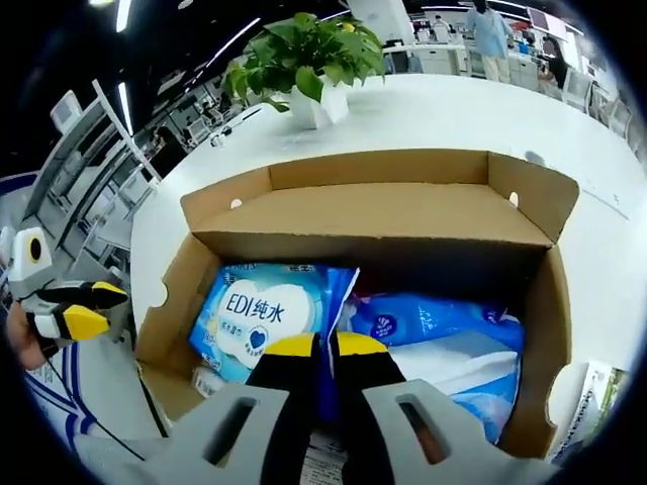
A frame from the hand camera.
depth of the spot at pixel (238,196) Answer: 0.246 m.
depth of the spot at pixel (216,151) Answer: 0.765 m.
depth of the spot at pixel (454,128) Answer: 0.292 m.
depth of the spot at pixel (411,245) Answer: 0.100 m.
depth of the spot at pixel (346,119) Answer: 0.449 m.
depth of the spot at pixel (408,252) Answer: 0.104 m.
